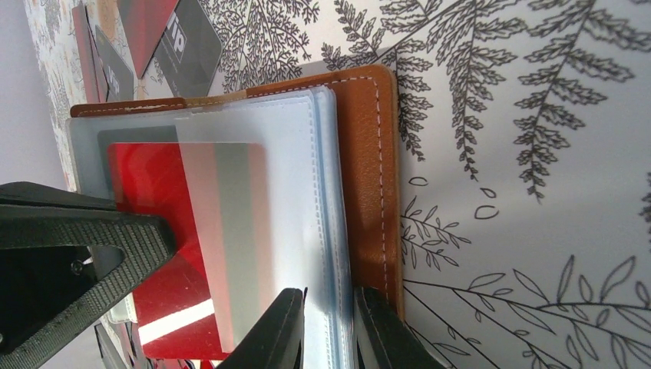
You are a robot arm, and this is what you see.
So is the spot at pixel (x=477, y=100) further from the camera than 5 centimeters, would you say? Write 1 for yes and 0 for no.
1
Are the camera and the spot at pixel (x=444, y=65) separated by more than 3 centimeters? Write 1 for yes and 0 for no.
1
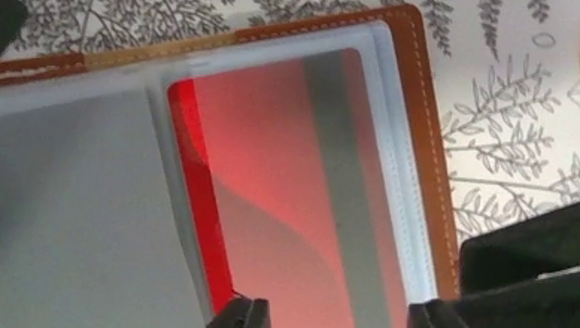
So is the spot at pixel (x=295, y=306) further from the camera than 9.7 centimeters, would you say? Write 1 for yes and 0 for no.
1
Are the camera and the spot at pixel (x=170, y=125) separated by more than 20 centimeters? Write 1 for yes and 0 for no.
0
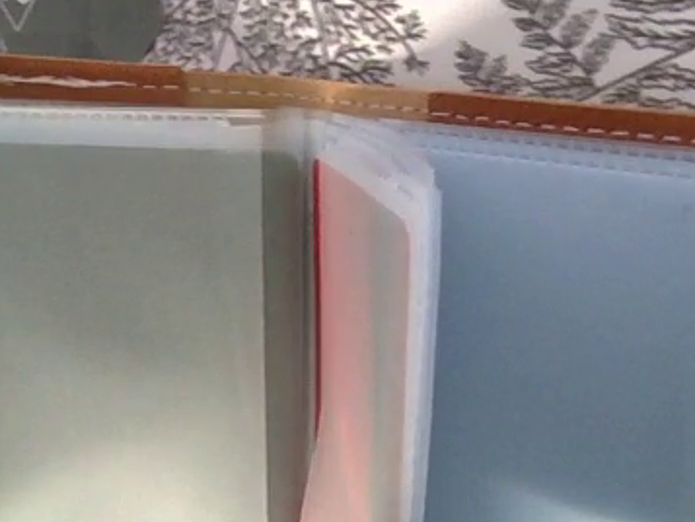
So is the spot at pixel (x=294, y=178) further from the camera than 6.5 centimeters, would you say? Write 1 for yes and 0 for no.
1
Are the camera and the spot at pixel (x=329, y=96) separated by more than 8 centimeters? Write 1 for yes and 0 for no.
1
